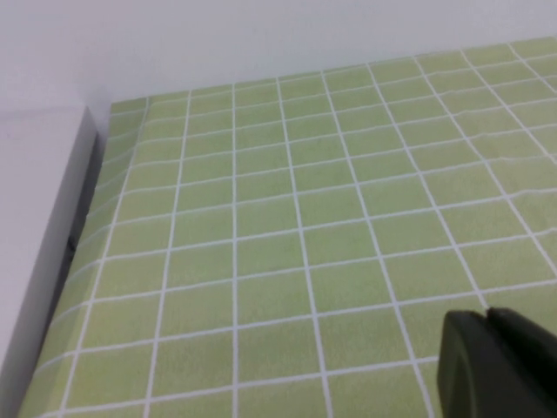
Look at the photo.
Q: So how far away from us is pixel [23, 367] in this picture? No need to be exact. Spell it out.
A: fourteen inches
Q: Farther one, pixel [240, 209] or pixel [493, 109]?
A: pixel [493, 109]
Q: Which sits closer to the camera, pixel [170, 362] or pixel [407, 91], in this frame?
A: pixel [170, 362]
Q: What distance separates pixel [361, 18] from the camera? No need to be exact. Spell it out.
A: twenty-three inches
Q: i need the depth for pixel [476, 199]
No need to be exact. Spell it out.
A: fifteen inches
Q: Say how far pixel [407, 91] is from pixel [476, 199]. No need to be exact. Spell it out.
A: seven inches
